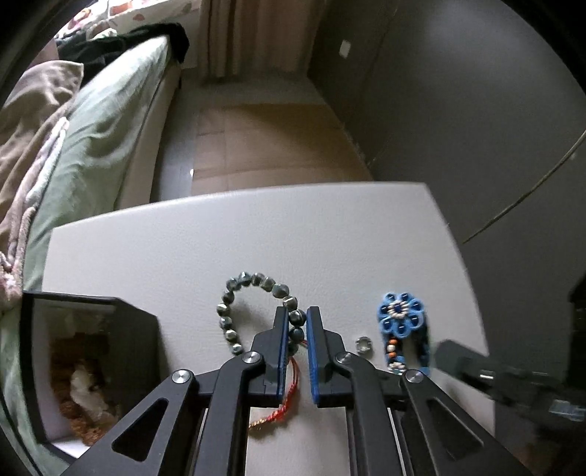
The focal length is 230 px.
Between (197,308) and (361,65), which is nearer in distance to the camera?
(197,308)

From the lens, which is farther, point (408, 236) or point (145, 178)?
point (145, 178)

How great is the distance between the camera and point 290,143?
901mm

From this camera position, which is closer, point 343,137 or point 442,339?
point 442,339

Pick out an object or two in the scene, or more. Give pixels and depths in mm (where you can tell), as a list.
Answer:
- red cord bracelet (290, 389)
- grey-green beaded bracelet (228, 297)
- open black jewelry box (90, 352)
- white tabletop (331, 227): 192 mm
- small silver ring (364, 344)
- green-covered bed (101, 138)

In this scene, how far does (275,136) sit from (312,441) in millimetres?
992

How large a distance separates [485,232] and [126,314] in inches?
26.11

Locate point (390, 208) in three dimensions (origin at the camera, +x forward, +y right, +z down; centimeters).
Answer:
(21.4, 9.8, -3.1)

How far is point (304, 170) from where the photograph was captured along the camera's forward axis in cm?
83.7

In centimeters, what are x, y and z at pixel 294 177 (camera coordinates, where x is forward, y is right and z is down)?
(81.1, 0.6, -22.0)

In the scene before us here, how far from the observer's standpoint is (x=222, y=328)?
0.139 meters

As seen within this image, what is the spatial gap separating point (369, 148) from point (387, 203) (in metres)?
0.763

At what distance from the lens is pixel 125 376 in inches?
2.91

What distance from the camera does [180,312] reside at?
141 millimetres

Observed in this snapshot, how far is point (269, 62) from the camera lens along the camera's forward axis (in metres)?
1.105

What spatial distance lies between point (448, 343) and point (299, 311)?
0.300 ft

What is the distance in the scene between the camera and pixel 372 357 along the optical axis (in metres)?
0.146

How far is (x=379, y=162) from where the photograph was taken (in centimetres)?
81.7
